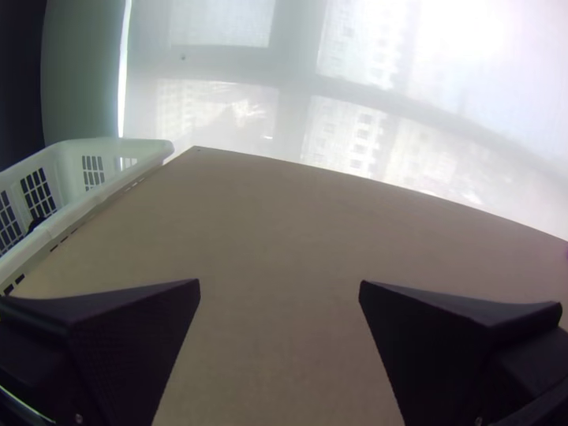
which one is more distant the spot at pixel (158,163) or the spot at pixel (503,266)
spot at pixel (158,163)
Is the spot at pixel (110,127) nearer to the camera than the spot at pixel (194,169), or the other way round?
spot at pixel (194,169)
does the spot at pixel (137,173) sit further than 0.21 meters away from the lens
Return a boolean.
true
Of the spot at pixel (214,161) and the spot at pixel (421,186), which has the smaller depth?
spot at pixel (214,161)
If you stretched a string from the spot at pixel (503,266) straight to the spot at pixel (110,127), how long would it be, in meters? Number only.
1.125
